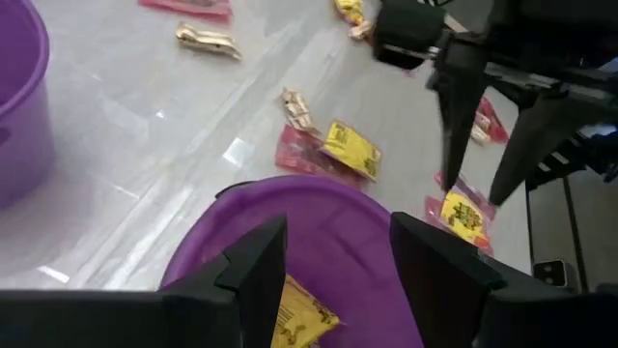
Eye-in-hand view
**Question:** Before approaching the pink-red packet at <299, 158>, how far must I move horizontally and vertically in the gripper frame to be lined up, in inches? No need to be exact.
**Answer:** left: 1, down: 2

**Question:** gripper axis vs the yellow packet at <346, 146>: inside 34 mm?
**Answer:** no

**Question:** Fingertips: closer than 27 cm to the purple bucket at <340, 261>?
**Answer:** yes

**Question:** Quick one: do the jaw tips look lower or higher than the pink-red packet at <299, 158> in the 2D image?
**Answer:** lower

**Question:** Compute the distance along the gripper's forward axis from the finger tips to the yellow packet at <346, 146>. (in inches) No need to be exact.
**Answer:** 11

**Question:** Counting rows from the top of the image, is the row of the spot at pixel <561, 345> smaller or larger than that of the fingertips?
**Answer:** larger

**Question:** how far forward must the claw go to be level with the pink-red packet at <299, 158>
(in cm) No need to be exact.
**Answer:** 26

